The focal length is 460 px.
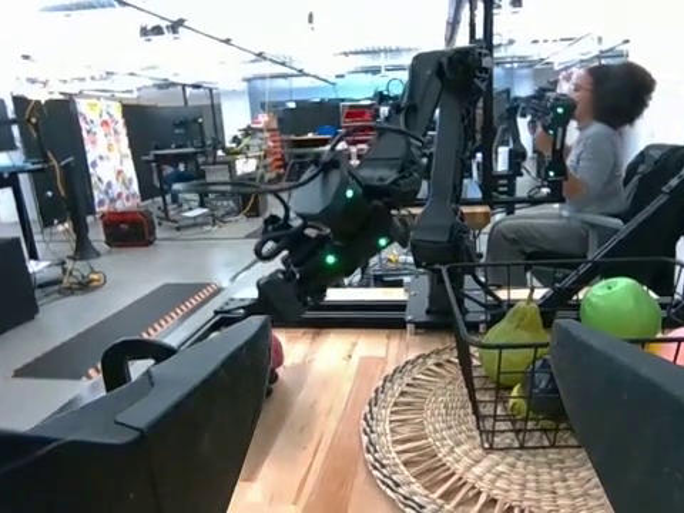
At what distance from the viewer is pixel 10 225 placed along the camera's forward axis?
12.817 feet

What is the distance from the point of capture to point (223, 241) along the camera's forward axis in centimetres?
491.1

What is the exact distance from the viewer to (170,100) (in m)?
5.46

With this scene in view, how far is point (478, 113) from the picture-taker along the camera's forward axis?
1.996 feet

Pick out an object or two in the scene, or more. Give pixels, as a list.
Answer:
- person (590, 157)

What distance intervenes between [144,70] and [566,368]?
605.5cm

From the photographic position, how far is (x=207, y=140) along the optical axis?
5541 millimetres

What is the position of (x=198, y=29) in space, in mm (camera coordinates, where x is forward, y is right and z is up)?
(5077, -1526, 2440)

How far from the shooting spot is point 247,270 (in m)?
3.74

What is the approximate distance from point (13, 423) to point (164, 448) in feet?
8.14

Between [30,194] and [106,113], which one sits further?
[106,113]

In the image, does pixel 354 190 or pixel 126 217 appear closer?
pixel 354 190

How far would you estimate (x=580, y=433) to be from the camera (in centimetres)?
9.1

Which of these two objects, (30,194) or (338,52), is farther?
(338,52)

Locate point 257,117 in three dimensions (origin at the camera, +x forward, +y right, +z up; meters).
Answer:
(5.419, -0.965, 1.602)

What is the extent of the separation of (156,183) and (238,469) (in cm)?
600.7

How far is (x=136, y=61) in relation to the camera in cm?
529.8

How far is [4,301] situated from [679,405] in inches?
144.24
